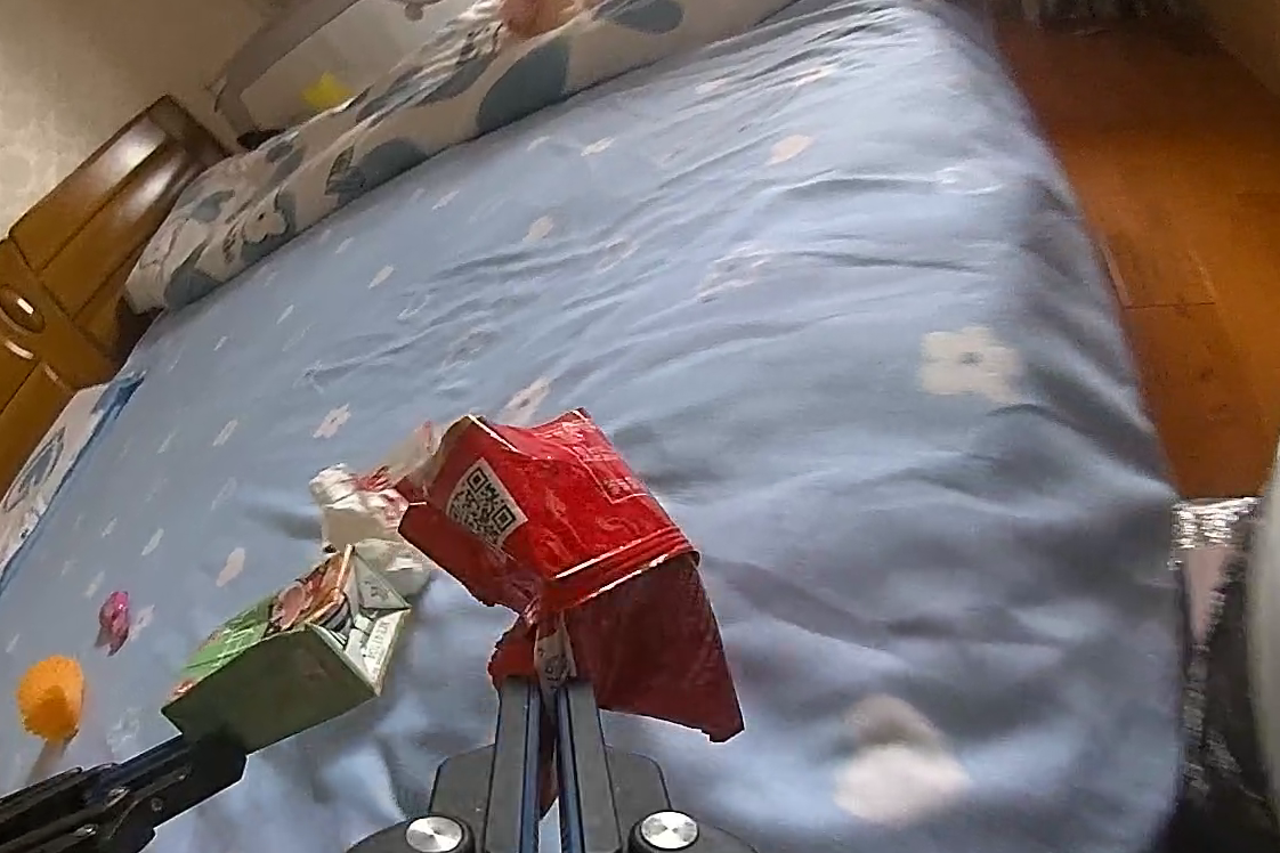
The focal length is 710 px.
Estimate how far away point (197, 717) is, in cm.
20.9
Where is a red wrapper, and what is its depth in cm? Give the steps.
Pixel: (581, 575)
Edge pixels: (469, 416), (660, 720)
Size in pixels = sqrt((660 - 469)^2 + (720 - 416)^2) = 359 px
True size: about 6.9 cm
Distance = focal length * true size / size in pixels = 710 * 6.9 / 359 = 13.6 cm
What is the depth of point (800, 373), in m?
0.260
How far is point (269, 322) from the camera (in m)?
0.928
